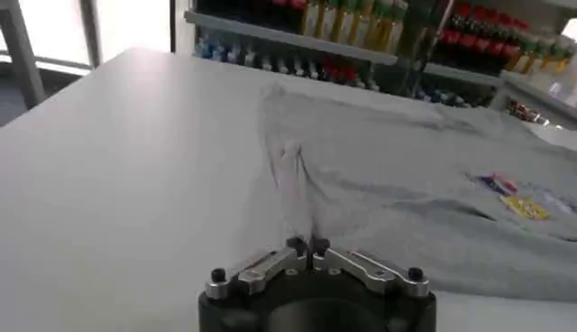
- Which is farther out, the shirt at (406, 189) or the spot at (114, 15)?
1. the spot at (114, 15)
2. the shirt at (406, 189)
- 1.
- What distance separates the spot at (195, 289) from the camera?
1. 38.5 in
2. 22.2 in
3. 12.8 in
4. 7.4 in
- 4.
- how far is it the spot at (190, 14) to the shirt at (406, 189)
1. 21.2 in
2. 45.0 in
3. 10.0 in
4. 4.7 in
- 2.
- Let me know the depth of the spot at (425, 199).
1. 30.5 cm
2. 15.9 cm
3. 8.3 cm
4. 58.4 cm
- 1.
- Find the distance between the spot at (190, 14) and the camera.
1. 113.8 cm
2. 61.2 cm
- 1.
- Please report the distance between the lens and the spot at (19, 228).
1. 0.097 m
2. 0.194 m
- 2.
